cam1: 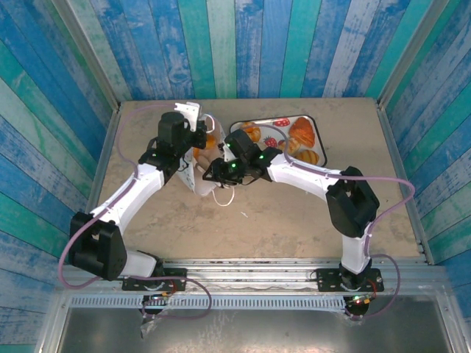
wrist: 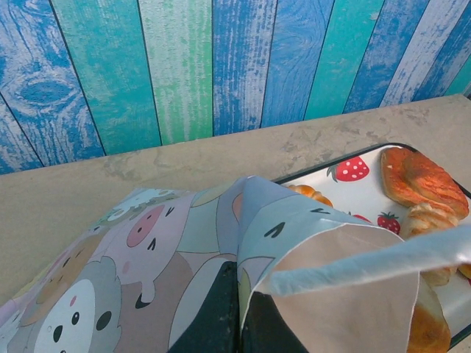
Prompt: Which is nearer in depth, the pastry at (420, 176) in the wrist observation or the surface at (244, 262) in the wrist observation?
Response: Depth-wise, of the pastry at (420, 176) in the wrist observation and the surface at (244, 262) in the wrist observation, the nearer is the surface at (244, 262) in the wrist observation.

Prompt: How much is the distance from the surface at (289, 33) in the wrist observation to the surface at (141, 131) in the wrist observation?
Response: A string stretched from the surface at (289, 33) in the wrist observation to the surface at (141, 131) in the wrist observation would measure 28.4 centimetres.

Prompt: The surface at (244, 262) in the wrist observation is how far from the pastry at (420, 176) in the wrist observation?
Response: The vector from the pastry at (420, 176) in the wrist observation to the surface at (244, 262) in the wrist observation has a length of 41.6 centimetres.

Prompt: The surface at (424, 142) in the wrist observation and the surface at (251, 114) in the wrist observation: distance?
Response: The distance of the surface at (424, 142) in the wrist observation from the surface at (251, 114) in the wrist observation is about 33.4 centimetres.

